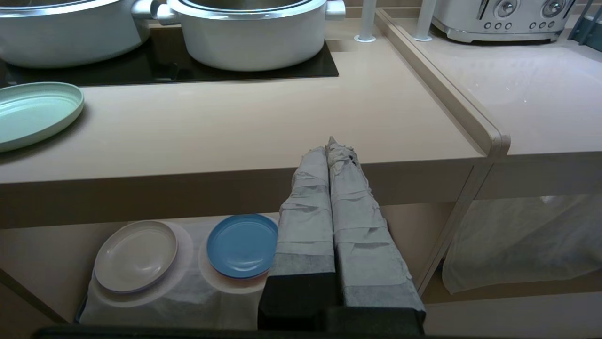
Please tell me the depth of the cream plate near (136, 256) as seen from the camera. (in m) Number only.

0.76

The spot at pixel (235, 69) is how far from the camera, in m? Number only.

0.60

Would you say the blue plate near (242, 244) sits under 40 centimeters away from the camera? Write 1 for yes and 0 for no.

0

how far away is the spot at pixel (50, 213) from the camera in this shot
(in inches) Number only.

17

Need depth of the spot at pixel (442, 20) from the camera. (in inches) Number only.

30

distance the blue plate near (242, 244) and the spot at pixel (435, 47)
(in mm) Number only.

689

